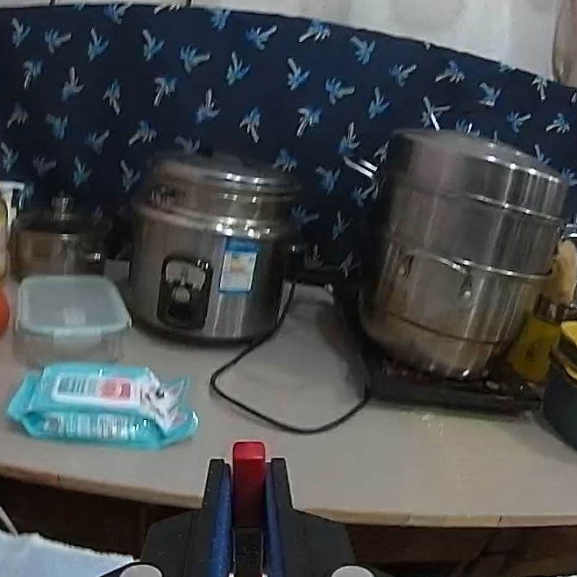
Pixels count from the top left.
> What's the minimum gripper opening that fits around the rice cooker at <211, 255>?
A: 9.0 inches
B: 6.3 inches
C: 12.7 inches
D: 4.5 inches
A
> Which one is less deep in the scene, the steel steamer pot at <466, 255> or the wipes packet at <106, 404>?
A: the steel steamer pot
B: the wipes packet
B
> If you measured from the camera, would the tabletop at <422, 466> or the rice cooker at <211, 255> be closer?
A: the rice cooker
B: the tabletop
B
